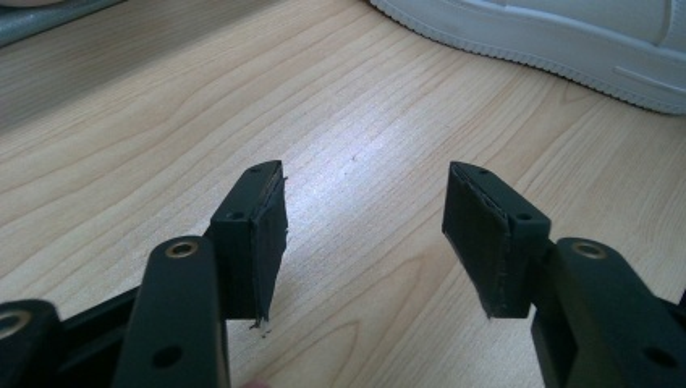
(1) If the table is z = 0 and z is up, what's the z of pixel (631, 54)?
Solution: Its height is 0.027 meters.
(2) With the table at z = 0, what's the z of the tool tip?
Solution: The drop is 0.049 meters.
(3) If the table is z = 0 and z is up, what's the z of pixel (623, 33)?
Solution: It's 0.035 meters up.
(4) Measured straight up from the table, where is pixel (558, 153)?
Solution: Its height is 0.000 meters.
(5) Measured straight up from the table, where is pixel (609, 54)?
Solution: Its height is 0.023 meters.
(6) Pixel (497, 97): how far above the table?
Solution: It's 0.000 meters up.
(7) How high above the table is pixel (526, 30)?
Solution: Its height is 0.021 meters.
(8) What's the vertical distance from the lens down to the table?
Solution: The camera is at 0.143 meters.
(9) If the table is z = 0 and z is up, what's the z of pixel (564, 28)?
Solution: It's 0.028 meters up.
